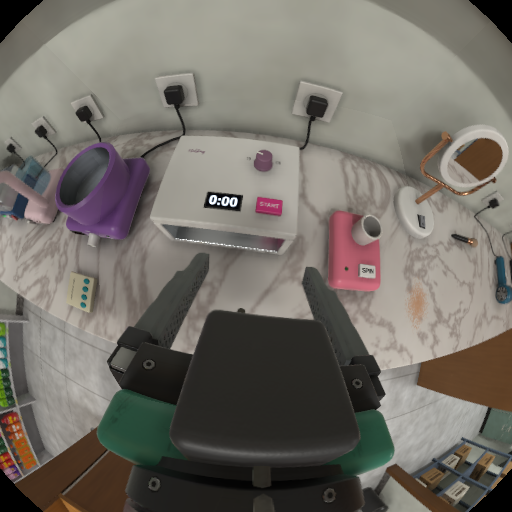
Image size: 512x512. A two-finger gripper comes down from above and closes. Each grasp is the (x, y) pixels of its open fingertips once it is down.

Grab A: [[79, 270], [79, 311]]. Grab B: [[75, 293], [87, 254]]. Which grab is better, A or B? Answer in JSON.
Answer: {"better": "A", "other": "finger_hits_object"}

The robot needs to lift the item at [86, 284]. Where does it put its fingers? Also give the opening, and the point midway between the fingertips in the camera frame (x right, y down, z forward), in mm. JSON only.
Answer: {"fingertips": [[77, 311], [86, 271]], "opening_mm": 87, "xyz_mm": [-355, 72, 296]}

